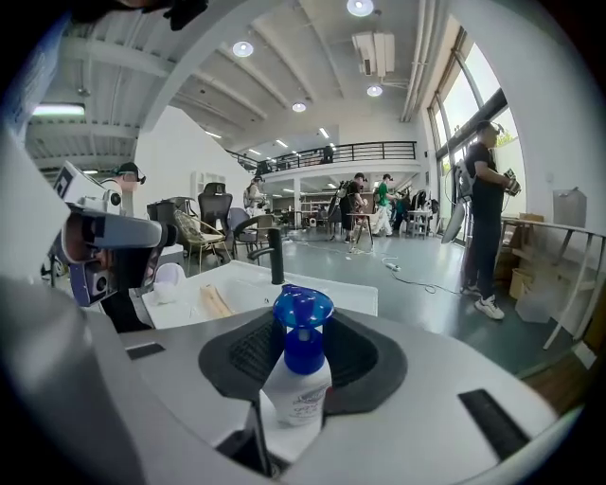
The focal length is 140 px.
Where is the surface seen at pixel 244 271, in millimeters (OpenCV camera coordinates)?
(-237, 132, 535)

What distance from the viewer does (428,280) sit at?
124.6 cm

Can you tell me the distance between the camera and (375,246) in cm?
269.6

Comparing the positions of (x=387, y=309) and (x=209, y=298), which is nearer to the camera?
(x=209, y=298)

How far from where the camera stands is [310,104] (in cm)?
506.5

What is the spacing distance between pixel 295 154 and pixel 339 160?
7.256 feet

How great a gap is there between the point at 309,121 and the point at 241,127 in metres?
3.663

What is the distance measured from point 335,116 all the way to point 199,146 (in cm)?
548.1

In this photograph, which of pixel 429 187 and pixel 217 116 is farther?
pixel 217 116

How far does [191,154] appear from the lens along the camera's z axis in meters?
2.900

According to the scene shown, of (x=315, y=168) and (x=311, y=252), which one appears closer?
(x=311, y=252)

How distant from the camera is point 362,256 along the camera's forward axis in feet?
7.199

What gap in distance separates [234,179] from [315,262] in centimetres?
426.5

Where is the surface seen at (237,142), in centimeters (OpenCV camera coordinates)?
(-372.0, -526.8, 662.8)

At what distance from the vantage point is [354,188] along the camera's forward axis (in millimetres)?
2771

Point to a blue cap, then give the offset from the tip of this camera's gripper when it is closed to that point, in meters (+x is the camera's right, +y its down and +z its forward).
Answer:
[301, 365], offset (0.005, 0.048, -0.015)

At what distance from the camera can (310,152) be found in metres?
6.276

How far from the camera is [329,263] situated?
6.486 ft
